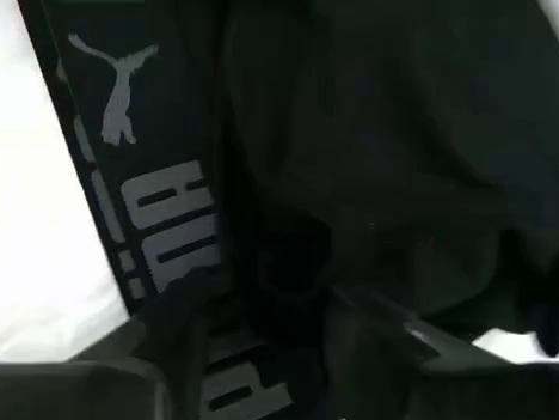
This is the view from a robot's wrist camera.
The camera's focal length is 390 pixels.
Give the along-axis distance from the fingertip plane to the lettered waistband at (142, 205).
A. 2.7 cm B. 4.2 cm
A
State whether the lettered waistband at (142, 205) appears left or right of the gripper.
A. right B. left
B
